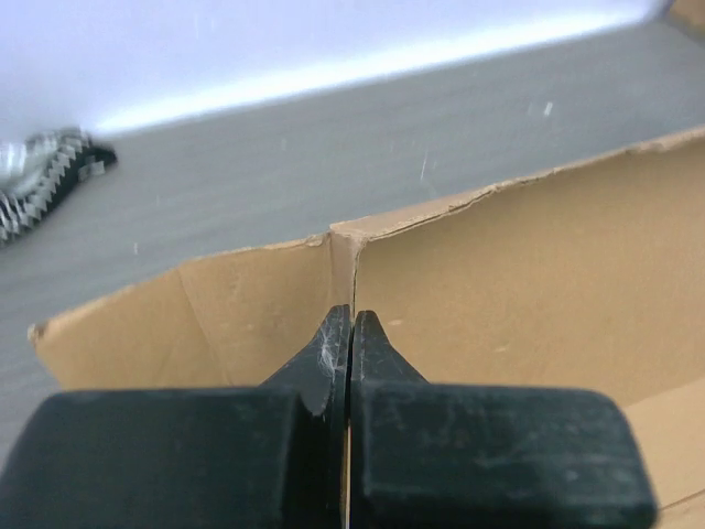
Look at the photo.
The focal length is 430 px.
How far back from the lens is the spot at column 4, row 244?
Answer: The camera is 382 mm from the spot at column 4, row 244.
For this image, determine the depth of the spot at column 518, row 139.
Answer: 440 mm, roughly.
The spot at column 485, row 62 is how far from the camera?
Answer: Looks like 507 mm.
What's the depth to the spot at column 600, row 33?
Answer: About 532 mm.
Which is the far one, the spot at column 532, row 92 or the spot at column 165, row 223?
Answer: Probably the spot at column 532, row 92.
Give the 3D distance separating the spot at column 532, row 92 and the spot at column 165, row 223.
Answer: I get 411 mm.
